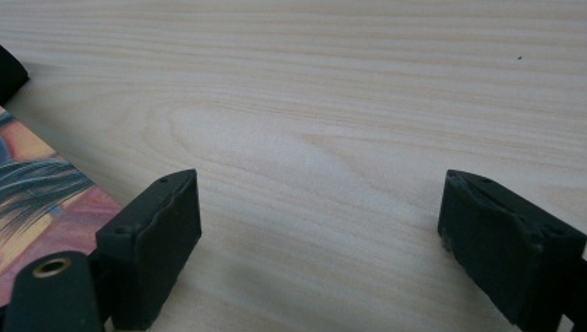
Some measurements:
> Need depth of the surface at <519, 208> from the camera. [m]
Somewhere near 0.06m.
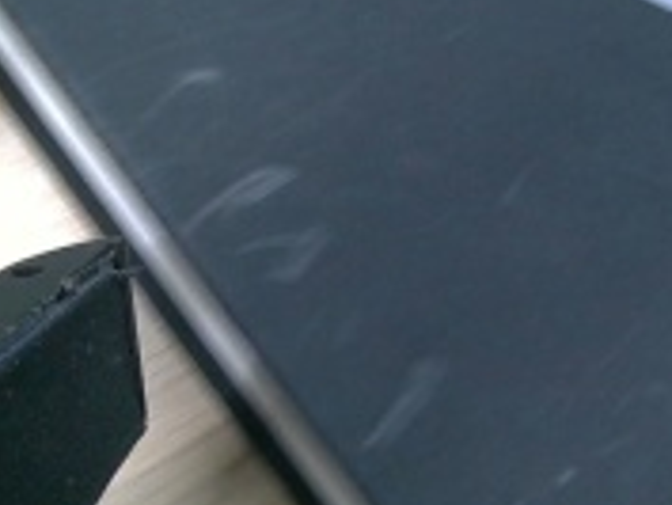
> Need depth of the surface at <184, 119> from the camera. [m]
Somewhere near 0.12m.
